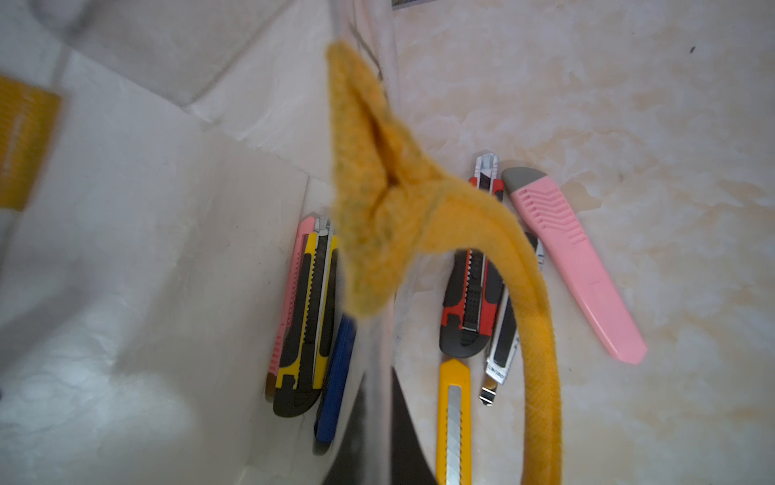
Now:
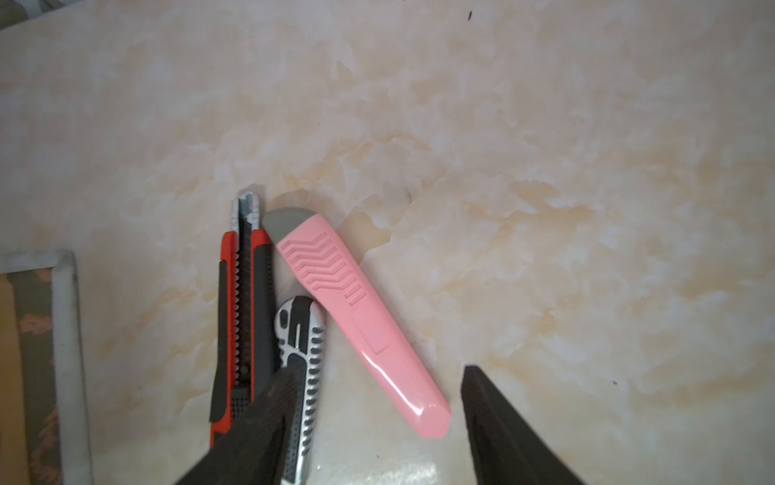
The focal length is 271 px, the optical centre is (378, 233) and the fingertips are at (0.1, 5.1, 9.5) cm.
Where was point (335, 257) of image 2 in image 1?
[564, 207]
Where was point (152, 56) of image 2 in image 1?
[423, 54]
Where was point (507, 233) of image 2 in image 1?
[711, 218]
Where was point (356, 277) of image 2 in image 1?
[578, 225]
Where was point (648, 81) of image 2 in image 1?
out of view
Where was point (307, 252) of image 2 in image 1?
[540, 199]
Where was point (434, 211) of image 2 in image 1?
[643, 191]
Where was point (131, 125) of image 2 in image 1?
[401, 98]
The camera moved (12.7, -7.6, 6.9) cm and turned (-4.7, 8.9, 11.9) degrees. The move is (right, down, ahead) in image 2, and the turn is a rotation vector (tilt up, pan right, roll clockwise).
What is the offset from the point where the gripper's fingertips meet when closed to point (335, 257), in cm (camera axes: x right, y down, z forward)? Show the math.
Same point in image 1: (564, 207)
Lens distortion: small
With the camera's turn undone = (564, 207) rotated by (4.7, -8.9, -11.9) degrees = (500, 156)
Parallax in x = 500 − 335 = 165 px
Pixels from centre = 500 − 378 = 122 px
Depth = (focal length × move right − pixels from centre × move ahead) / parallax = (271 × 12.7 − 122 × 6.9) / 165 = (3441.7 − 841.8) / 165 = 2599.9 / 165 = 15.8 cm
Right of the camera = (x − centre x) × depth / focal length = (335 − 378) × 15.8 / 271 = -2.5 cm
Down from the camera = (y − centre y) × depth / focal length = (257 − 233) × 15.8 / 271 = 1.4 cm
From the fingertips = (right, down, depth) − fingertips = (-2.5, 1.4, 15.8) − (0.1, 5.1, 9.5) = (-2.6, -3.7, 6.3) cm
Would the fingertips close on that exact spot? no
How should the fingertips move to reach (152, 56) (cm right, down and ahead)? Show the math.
Same point in image 1: (423, 54)
Lens distortion: small
With the camera's turn undone = (423, 54) rotated by (4.7, -8.9, -11.9) degrees = (340, 19)
Parallax in x = 340 − 152 = 188 px
Pixels from centre = 340 − 378 = -38 px
Depth = (focal length × move right − pixels from centre × move ahead) / parallax = (271 × 12.7 − (-38) × 6.9) / 188 = (3441.7 − (-262.2)) / 188 = 3703.9 / 188 = 19.7 cm
Right of the camera ≈ -16.5 cm
Down from the camera ≈ -11.9 cm
From the fingertips = (right, down, depth) − fingertips = (-16.5, -11.9, 19.7) − (0.1, 5.1, 9.5) = (-16.6, -17.0, 10.2) cm
Would the fingertips close on that exact spot? no
